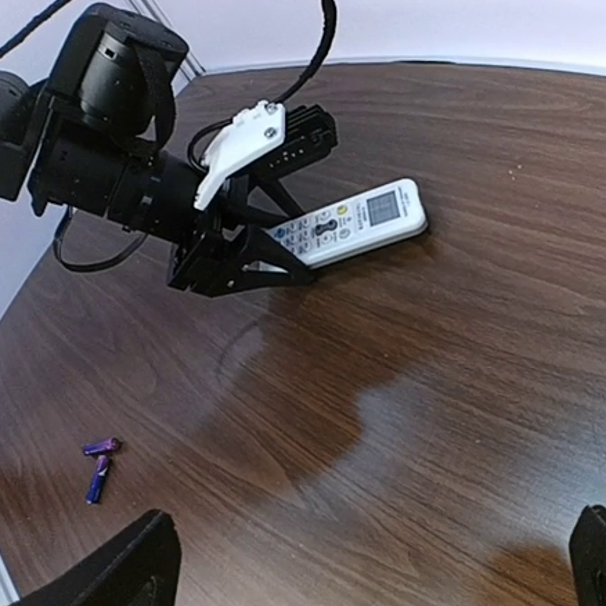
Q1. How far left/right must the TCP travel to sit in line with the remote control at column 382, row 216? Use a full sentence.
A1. The lateral move that lines the hand up with the remote control at column 382, row 216 is 7 millimeters to the right.

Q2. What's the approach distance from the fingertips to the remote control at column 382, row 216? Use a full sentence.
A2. Looking down the gripper's axis, the fingertips are behind the remote control at column 382, row 216 by 268 millimeters.

